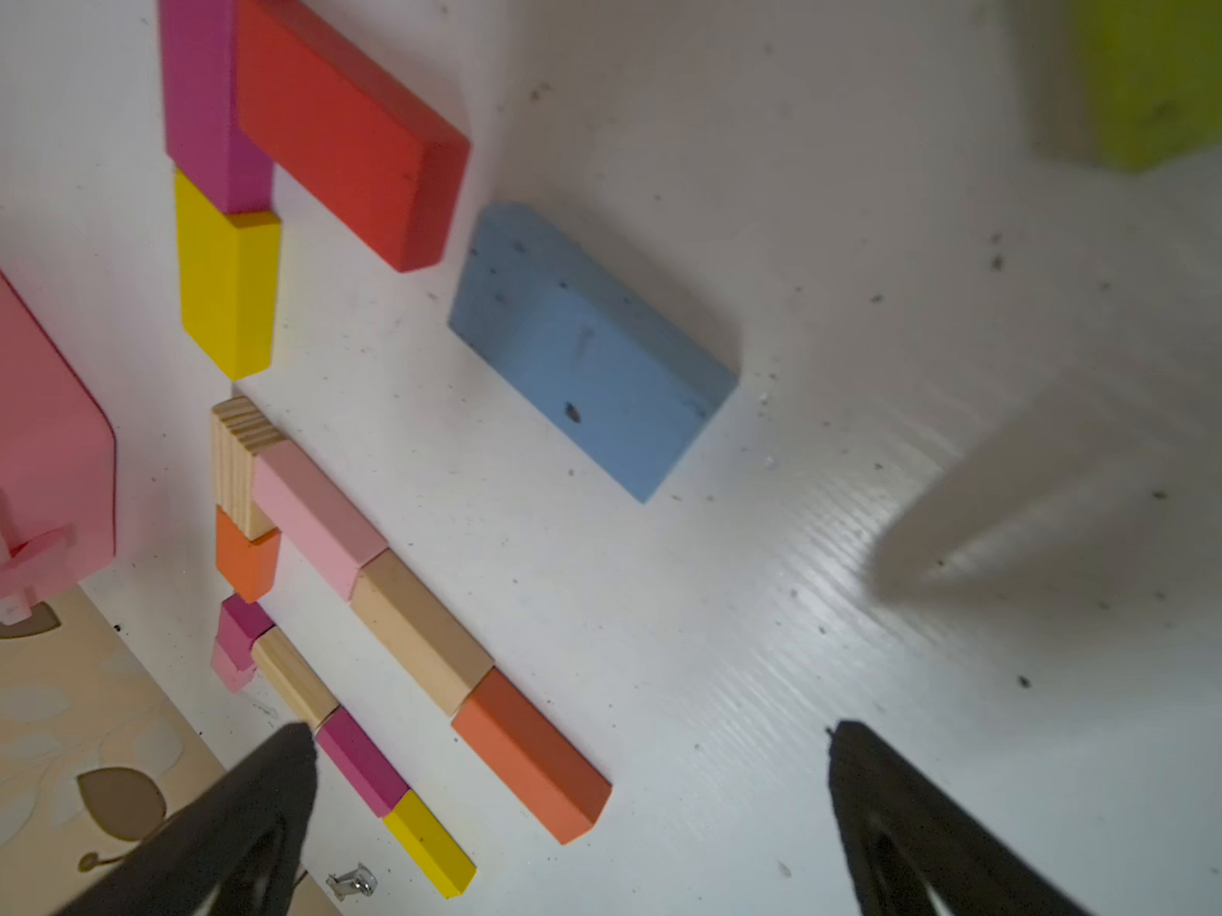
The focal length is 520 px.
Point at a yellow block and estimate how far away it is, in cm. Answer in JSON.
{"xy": [229, 246], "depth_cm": 16.1}
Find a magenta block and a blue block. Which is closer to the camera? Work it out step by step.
Magenta block: at (343, 739), depth ≈ 29.9 cm
Blue block: at (616, 375), depth ≈ 10.4 cm
Depths: 10.4 < 29.9
Closer: blue block
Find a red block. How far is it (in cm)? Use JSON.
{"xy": [364, 143], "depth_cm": 11.8}
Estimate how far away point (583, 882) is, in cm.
22.4
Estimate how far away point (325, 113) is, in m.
0.121
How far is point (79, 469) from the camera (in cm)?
34.2
